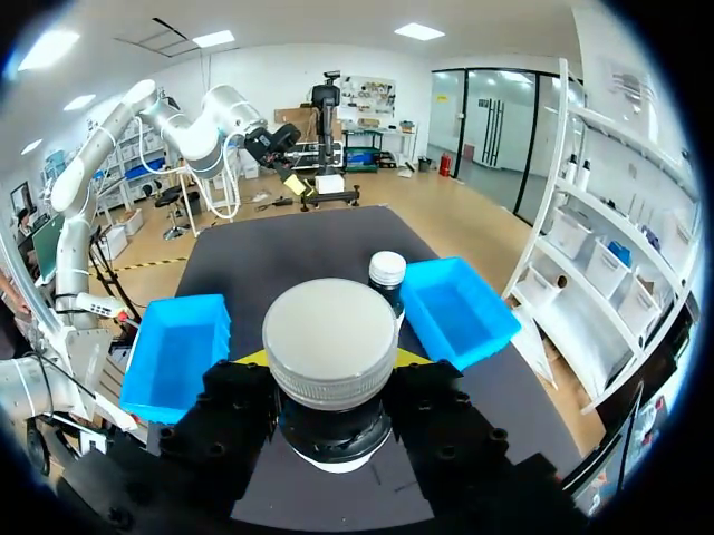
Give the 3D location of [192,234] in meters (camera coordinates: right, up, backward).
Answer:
(-1.629, 0.285, -2.158)

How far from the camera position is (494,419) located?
0.255 meters

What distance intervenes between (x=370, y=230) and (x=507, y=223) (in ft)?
9.658

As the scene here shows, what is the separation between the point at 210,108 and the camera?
40.8 cm

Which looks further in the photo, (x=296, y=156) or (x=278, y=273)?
(x=296, y=156)

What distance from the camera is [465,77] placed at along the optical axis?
9.351ft

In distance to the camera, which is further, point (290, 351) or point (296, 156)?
point (296, 156)

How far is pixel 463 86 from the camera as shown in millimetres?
3014

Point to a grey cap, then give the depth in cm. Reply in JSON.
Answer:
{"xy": [331, 340], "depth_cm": 6.9}

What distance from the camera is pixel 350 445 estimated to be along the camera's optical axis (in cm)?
7.5

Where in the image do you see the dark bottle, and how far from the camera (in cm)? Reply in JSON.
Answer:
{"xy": [387, 275], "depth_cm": 24.7}

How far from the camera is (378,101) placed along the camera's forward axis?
381.3 cm

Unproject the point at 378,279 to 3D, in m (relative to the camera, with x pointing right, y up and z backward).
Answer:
(0.038, -0.020, -0.253)

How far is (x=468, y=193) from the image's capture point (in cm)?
347.2

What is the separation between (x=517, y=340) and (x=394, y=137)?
4.432 m

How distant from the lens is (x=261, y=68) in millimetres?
2882

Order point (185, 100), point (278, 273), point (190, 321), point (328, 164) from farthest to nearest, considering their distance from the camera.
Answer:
1. point (185, 100)
2. point (328, 164)
3. point (278, 273)
4. point (190, 321)

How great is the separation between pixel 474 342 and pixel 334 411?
1.359ft

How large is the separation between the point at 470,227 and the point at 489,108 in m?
2.314
